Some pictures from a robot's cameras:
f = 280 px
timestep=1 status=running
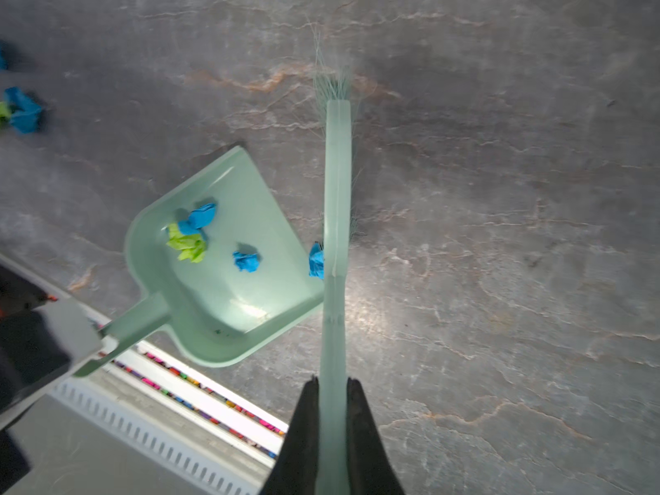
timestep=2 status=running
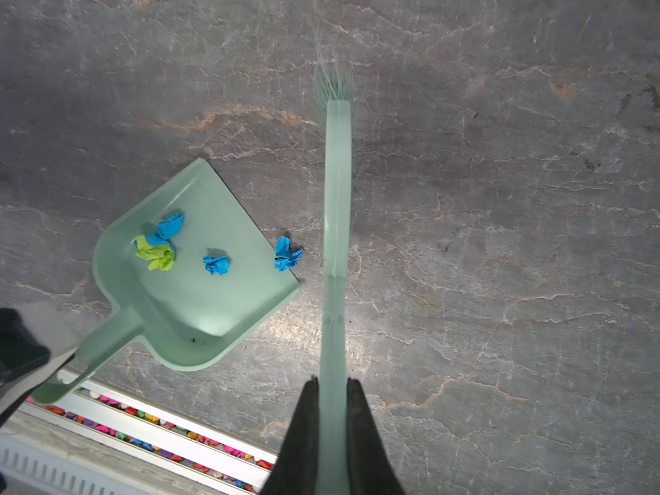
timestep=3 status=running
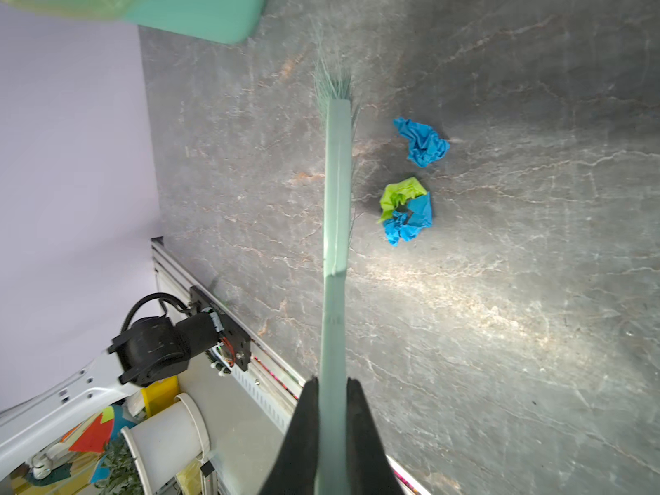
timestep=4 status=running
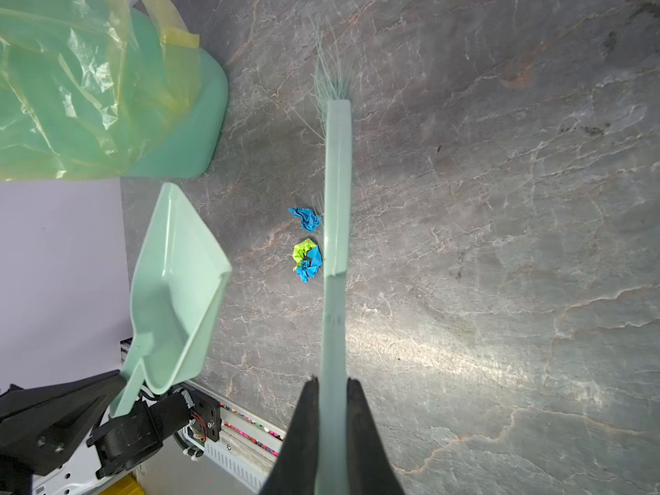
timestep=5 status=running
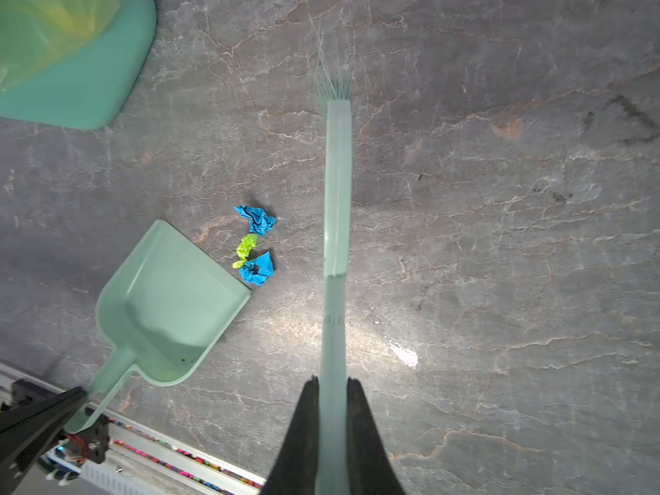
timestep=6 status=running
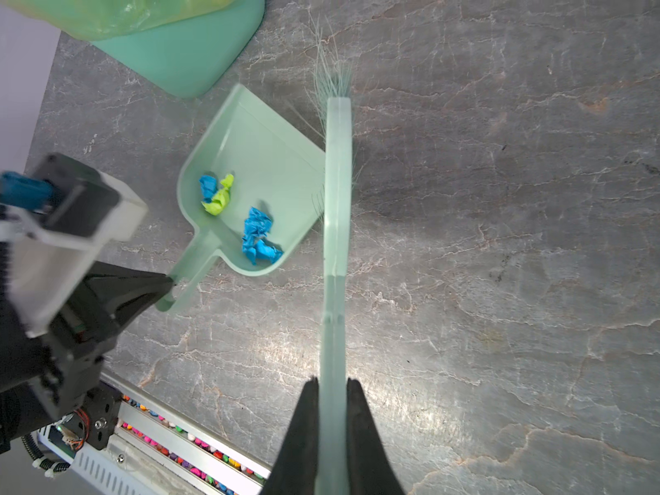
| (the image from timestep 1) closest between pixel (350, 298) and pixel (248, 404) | Pixel (350, 298). |
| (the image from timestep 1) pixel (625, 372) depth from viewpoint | 228 mm. |
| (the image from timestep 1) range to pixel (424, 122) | 208 mm. |
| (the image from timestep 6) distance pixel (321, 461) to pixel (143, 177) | 444 mm. |
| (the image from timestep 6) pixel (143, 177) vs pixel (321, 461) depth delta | 325 mm. |
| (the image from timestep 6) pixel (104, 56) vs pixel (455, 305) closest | Pixel (455, 305). |
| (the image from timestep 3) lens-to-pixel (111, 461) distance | 627 mm. |
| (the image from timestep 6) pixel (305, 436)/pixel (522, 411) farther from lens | Pixel (522, 411). |
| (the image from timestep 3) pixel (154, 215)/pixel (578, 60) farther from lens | Pixel (154, 215). |
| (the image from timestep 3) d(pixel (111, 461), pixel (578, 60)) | 949 mm. |
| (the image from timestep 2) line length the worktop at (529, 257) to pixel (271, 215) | 241 mm. |
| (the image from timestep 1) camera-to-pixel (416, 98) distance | 206 mm. |
